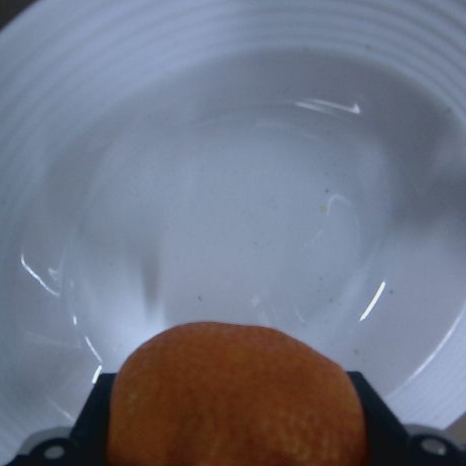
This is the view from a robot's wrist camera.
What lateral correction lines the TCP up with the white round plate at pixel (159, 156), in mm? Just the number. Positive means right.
-21
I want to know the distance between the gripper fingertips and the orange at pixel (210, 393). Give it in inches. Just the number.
2.1
